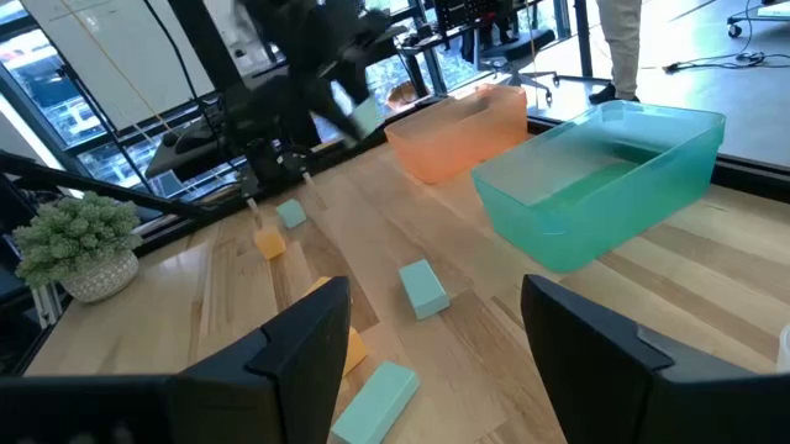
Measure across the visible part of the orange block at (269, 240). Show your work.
Physical size ~ 4.0 cm
Opposite edges: (263, 228), (276, 255)
Apparent size = sqrt((276 - 263)**2 + (255 - 228)**2) = 30 px
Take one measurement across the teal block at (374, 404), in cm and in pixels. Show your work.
Physical size ~ 3.2 cm
Opposite edges: (358, 392), (395, 420)
Apparent size = sqrt((395 - 358)**2 + (420 - 392)**2) = 46 px
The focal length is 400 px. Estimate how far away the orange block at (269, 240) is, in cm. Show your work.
Distance = focal length * physical size / apparent size = 400 * 4.0 / 30 = 53.3 cm
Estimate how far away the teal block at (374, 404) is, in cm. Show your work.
Distance = focal length * physical size / apparent size = 400 * 3.2 / 46 = 27.8 cm
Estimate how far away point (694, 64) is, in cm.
276.9
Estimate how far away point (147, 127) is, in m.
2.963
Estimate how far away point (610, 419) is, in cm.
6.8
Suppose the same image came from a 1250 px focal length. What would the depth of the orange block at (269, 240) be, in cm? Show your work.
Distance = focal length * physical size / apparent size = 1250 * 4.0 / 30 = 166.7 cm
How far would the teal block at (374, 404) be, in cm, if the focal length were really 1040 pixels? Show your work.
Distance = focal length * physical size / apparent size = 1040 * 3.2 / 46 = 72.3 cm
